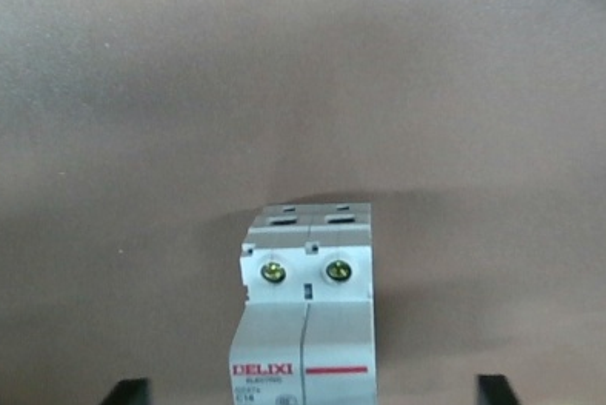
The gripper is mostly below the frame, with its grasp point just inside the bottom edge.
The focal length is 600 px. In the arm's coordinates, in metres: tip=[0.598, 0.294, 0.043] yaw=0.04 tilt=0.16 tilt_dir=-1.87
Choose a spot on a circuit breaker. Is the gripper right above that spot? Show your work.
Circuit breaker: at (306, 381)
Going straight down, the gripper lands at: (313, 391)
Error right in the image ≈ 0.001 m
Error up in the image ≈ 0.014 m
Image right, in the arm's axes = (cos(yaw), sin(yaw)) = (cos(0.04), sin(0.04)) = (0.999, 0.040)
Image up, in the arm's axes = (-sin(yaw), cos(yaw)) = (-0.040, 0.999)
Move = error right × image right + error up × image up = 0.001 × (0.999, 0.040) + 0.014 × (-0.040, 0.999) = (0.000, 0.014) m
New position = tip + move = (0.598, 0.294) + (0.000, 0.014) = (0.598, 0.308) m
Length of the move = √(0.000² + 0.014²) = 0.014 m
Lined up (within 0.02 m)? 0.014 < 0.02, so yes
